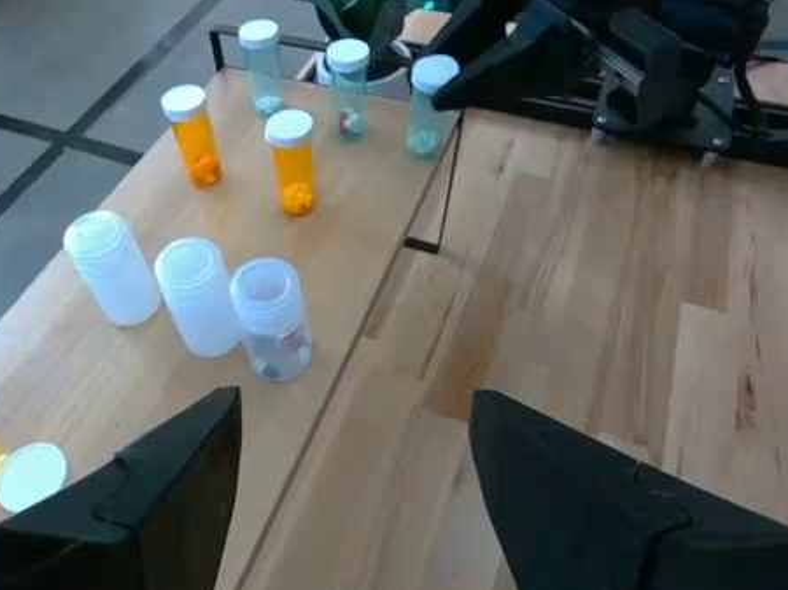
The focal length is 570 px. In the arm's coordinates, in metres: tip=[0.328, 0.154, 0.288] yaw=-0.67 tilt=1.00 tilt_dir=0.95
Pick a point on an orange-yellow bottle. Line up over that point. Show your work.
Orange-yellow bottle: pixel (184, 100)
Going straight down, the gripper lands: below the image
Gap right in the image ≈ -0.096 m
Gap up in the image ≈ 0.256 m
Image right, in the arm's axes = (cos(yaw), sin(yaw)) = (cos(-0.67), sin(-0.67)) = (0.784, -0.621)
Image up, in the arm's axes = (-sin(yaw), cos(yaw)) = (0.621, 0.784)
Move = gap right · image right + gap up · image up = -0.096 · (0.784, -0.621) + 0.256 · (0.621, 0.784) = (0.084, 0.260) m
New position = tip + move = (0.328, 0.154) + (0.084, 0.260) = (0.412, 0.414) m
Length of the move = √(0.084² + 0.260²) = 0.273 m
Lined up before the move (within 0.02 m)? 0.273 ≥ 0.02, so no
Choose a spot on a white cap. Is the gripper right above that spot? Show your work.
White cap: pixel (34, 470)
Going straight down, the gripper lands: below the image
Gap right in the image ≈ -0.122 m
Gap up in the image ≈ 0.030 m
Image right, in the arm's axes = (cos(yaw), sin(yaw)) = (cos(-0.67), sin(-0.67)) = (0.784, -0.621)
Image up, in the arm's axes = (-sin(yaw), cos(yaw)) = (0.621, 0.784)
Move = gap right · image right + gap up · image up = -0.122 · (0.784, -0.621) + 0.030 · (0.621, 0.784) = (-0.077, 0.099) m
New position = tip + move = (0.328, 0.154) + (-0.077, 0.099) = (0.251, 0.253) m
Length of the move = √((-0.077)² + 0.099²) = 0.125 m
Lined up (within 0.02 m)? 0.125 ≥ 0.02, so no
